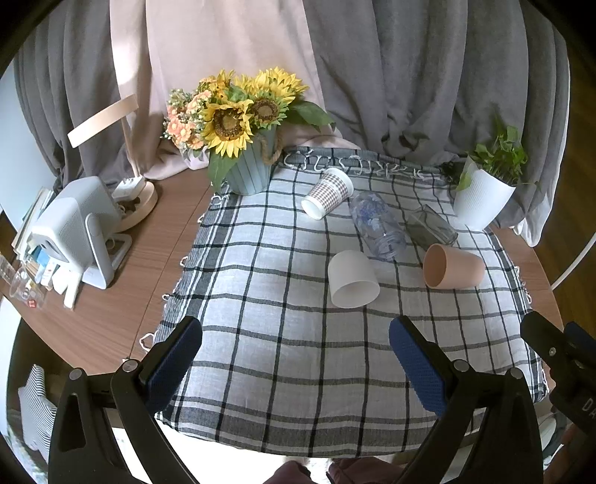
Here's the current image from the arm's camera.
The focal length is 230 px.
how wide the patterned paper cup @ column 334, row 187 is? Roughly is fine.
0.06 m
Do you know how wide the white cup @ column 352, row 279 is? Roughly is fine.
0.06 m
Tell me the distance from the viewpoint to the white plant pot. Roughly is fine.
0.39 m
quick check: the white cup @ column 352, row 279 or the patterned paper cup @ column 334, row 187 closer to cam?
the white cup
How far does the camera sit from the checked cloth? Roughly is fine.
0.27 m
